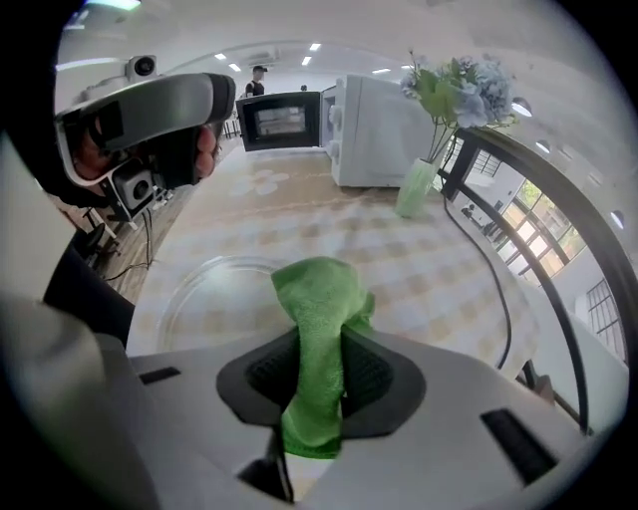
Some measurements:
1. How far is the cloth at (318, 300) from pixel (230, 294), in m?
Straight line: 0.155 metres.
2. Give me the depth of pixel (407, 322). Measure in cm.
17.0 centimetres.
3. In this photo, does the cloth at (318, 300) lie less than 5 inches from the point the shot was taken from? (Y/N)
Y.
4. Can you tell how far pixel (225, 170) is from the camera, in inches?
18.8 inches, roughly.
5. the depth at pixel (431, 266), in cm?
It's roughly 22.6 centimetres from the lens.
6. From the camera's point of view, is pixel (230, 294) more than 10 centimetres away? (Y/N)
Y.
